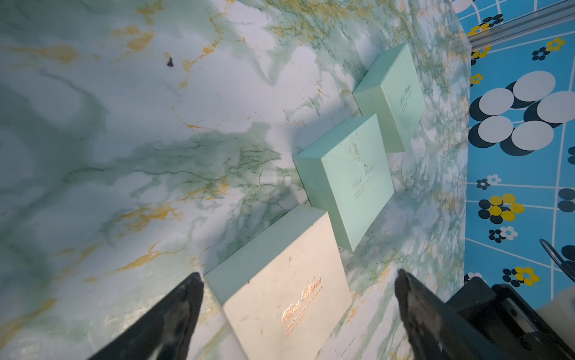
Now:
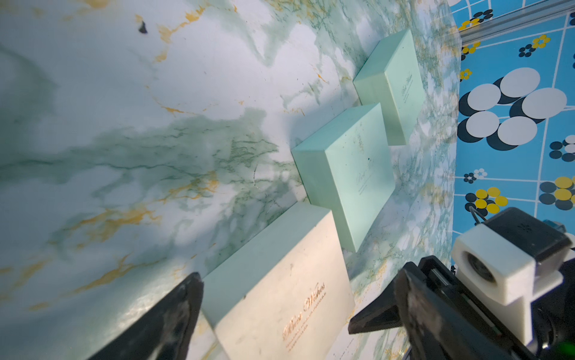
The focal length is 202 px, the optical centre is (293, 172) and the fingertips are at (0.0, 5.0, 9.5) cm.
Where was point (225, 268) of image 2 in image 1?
[233, 260]
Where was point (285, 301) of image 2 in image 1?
[284, 290]
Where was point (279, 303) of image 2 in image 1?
[279, 291]
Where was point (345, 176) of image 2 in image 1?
[341, 181]
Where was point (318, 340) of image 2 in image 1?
[315, 329]
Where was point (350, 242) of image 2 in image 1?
[347, 242]
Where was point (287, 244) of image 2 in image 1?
[287, 240]
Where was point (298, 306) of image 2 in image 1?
[296, 295]
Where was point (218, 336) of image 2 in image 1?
[226, 313]
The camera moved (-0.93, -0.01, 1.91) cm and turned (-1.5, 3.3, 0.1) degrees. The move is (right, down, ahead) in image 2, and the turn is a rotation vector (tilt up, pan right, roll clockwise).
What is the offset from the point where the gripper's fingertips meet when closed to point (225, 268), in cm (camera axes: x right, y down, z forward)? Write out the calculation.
Same point in image 1: (233, 260)
Lens distortion: small
Corrected for the turn = (233, 260) rotated by (1.5, -3.3, -0.1) degrees = (221, 255)
Disparity in y = 255 − 268 = -13 px
Pixels from centre = 255 − 172 = 83 px
Depth = (focal length × move down − pixels from centre × move ahead) / disparity = (202 × (-0.01) − 83 × 1.91) / (-13) = (-2.02 − 158.53) / (-13) = -160.55 / (-13) = 12.4 cm
Right of the camera ≈ -4.2 cm
Down from the camera ≈ 5.6 cm
From the fingertips = (right, down, depth) − fingertips = (-4.2, 5.6, 12.4) − (0.0, 5.0, 9.5) = (-4.2, 0.6, 2.9) cm
If I closed now, would that point be between the fingertips? no
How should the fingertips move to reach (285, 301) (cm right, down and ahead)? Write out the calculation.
Same point in image 1: (284, 290)
Lens distortion: small
Corrected for the turn = (284, 290) rotated by (1.5, -3.3, -0.1) degrees = (273, 284)
Disparity in y = 284 − 301 = -17 px
Pixels from centre = 284 − 172 = 112 px
Depth = (focal length × move down − pixels from centre × move ahead) / disparity = (202 × (-0.01) − 112 × 1.91) / (-17) = (-2.02 − 213.92) / (-17) = -215.94 / (-17) = 12.7 cm
Right of the camera ≈ -0.5 cm
Down from the camera ≈ 7.6 cm
From the fingertips = (right, down, depth) − fingertips = (-0.5, 7.6, 12.7) − (0.0, 5.0, 9.5) = (-0.5, 2.6, 3.2) cm
If I closed now, would that point be between the fingertips? no
